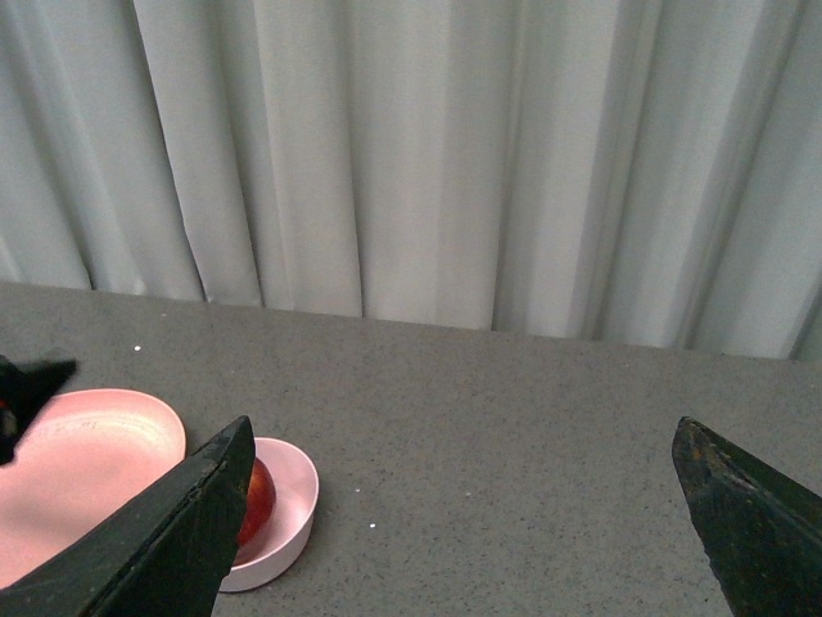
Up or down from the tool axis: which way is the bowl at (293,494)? down
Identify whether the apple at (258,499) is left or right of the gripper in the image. left
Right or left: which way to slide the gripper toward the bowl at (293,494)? left
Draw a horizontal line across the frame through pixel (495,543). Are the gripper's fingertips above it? yes
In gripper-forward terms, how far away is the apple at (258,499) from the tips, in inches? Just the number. 6.9
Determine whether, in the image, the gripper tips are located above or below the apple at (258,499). above
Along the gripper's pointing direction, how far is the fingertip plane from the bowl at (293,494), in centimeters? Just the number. 22.1
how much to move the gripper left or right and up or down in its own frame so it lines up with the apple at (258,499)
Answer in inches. left by 4.7, down by 9.0
